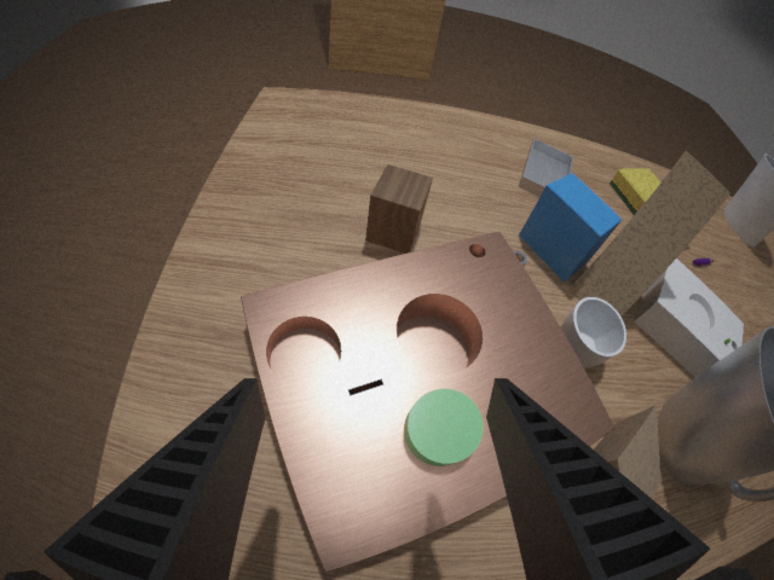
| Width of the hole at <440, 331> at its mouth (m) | 0.053 |
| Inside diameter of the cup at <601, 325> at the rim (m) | 0.042 |
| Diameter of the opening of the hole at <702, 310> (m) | 0.037 |
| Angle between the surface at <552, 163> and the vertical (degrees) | 89 |
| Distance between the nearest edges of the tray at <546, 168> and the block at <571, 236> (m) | 0.034 |
